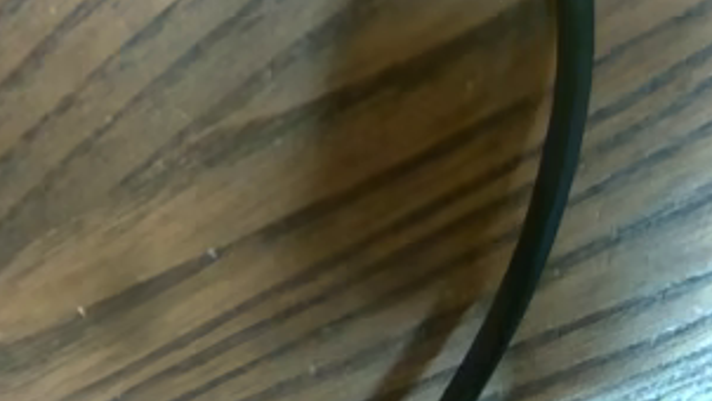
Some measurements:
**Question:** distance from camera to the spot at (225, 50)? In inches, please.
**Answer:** ~4.0 inches

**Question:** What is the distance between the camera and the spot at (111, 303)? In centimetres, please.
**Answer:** ~11.6 centimetres

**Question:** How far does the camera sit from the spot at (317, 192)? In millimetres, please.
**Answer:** ~106 millimetres

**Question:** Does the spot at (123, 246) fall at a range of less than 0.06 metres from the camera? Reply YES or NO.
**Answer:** NO

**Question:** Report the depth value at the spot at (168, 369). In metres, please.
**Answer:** ~0.118 metres

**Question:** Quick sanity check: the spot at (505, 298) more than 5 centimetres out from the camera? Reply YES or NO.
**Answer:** YES

